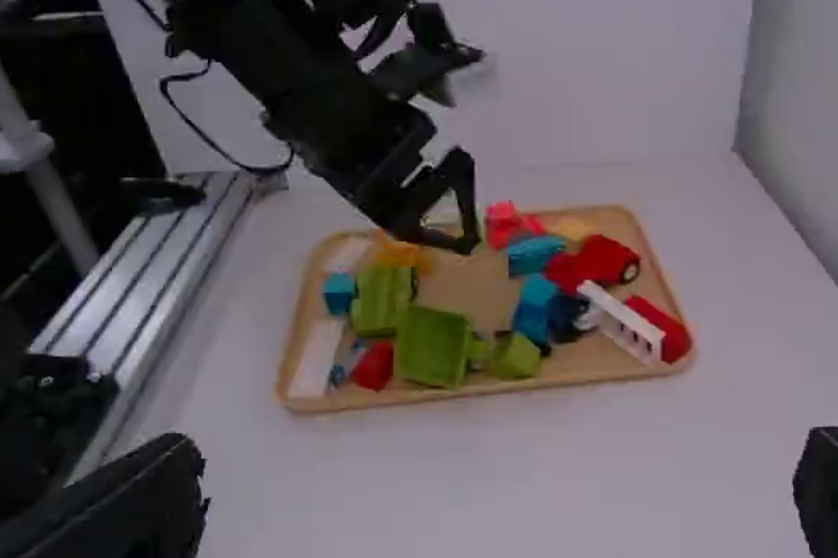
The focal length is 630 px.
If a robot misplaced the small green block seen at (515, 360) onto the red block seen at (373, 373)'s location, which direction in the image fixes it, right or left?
right
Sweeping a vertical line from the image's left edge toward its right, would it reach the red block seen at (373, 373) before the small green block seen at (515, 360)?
yes
